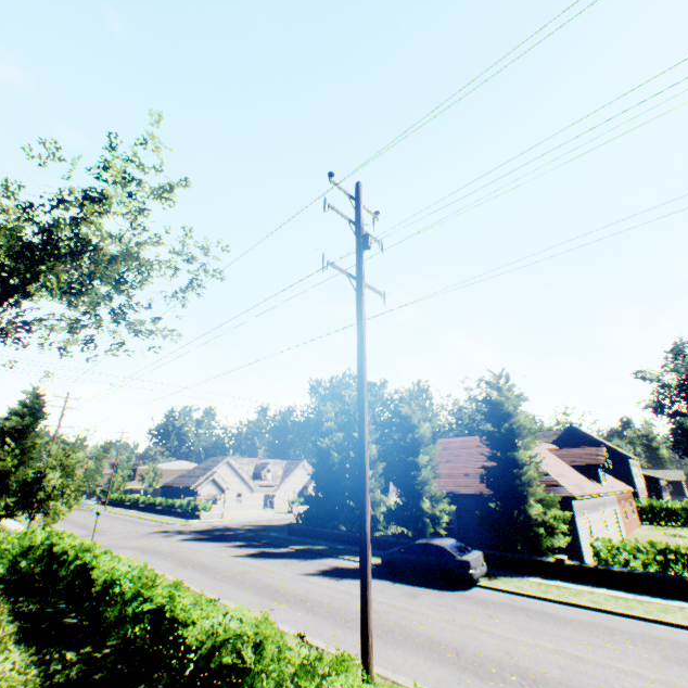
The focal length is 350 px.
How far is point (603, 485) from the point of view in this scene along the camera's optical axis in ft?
92.9

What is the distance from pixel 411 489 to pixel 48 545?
64.3ft

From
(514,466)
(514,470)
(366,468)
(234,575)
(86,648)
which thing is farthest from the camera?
(514,466)

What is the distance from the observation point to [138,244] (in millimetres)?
16493

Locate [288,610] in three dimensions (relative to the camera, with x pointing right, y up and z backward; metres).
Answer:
(-1.97, -9.43, -12.24)

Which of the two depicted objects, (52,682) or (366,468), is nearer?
(366,468)

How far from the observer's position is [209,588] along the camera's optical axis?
14.7m

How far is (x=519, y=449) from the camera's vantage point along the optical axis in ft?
66.3

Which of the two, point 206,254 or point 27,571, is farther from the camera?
point 206,254

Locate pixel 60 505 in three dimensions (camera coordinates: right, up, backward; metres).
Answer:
(-16.87, -9.62, -20.62)

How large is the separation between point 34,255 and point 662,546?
29809 mm

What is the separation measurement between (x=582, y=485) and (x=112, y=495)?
72.3 m

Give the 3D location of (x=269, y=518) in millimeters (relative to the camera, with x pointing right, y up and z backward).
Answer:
(-8875, -20873, -41391)

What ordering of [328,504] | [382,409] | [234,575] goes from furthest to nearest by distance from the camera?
[382,409] > [328,504] > [234,575]

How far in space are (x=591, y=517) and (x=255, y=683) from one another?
24.7 m

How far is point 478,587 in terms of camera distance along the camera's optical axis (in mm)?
14900

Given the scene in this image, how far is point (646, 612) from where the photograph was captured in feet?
38.6

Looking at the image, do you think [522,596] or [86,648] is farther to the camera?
[522,596]

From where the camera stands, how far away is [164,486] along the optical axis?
176 feet

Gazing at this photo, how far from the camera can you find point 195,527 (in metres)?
33.0

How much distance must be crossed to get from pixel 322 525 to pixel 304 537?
207 cm

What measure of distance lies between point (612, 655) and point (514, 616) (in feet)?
10.1

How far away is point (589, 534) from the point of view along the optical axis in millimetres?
21024
